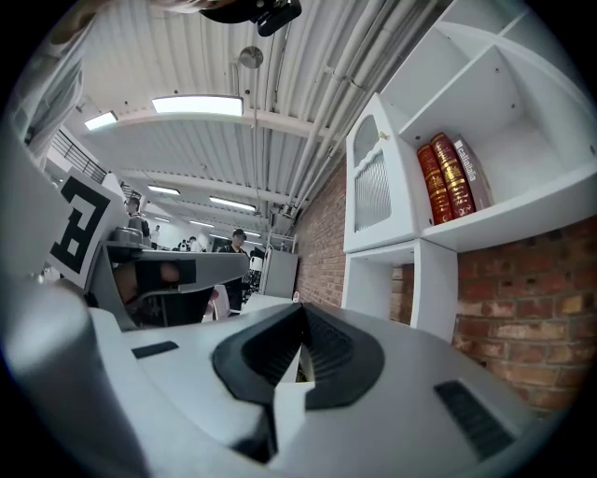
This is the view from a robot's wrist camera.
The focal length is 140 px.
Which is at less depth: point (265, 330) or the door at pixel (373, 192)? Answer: Point (265, 330).
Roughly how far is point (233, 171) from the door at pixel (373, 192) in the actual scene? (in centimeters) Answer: 309.3 centimeters.
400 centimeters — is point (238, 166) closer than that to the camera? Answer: Yes.
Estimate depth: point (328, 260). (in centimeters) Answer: 141.7 centimeters.
